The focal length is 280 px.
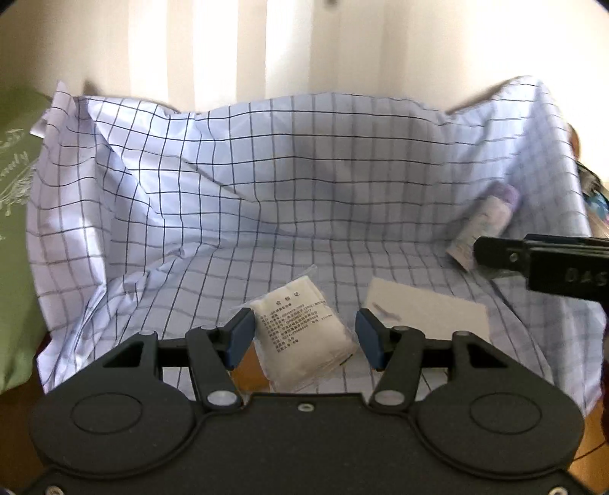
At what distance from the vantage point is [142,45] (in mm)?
346

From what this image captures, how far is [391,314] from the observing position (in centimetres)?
33.2

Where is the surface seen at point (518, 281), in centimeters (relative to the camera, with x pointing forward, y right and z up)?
(40.3, 37.8, -6.1)

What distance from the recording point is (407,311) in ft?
1.10

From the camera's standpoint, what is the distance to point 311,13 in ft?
1.19

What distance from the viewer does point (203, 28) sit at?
0.35m

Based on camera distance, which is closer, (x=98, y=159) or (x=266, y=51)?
(x=98, y=159)

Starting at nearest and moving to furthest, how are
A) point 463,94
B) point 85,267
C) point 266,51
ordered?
1. point 85,267
2. point 266,51
3. point 463,94

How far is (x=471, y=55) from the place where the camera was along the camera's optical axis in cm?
40.8

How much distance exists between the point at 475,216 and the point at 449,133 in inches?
6.27

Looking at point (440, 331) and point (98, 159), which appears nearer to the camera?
point (440, 331)

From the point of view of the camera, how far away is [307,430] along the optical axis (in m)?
0.05

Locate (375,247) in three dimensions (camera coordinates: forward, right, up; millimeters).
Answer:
(530, 130, 1)

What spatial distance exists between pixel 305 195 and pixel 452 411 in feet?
1.50

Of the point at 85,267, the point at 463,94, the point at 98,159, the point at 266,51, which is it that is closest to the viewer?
the point at 85,267

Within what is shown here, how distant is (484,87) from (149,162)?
0.67 m

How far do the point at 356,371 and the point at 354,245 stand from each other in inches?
10.27

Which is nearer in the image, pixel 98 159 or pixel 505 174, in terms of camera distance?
pixel 98 159

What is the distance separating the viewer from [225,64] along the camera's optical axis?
40.1 centimetres

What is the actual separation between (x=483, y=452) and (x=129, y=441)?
0.07 m

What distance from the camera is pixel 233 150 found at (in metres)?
0.42

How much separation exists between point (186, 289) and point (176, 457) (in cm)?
39.4

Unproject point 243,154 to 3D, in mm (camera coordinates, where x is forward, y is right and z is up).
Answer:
(429, -103, 150)
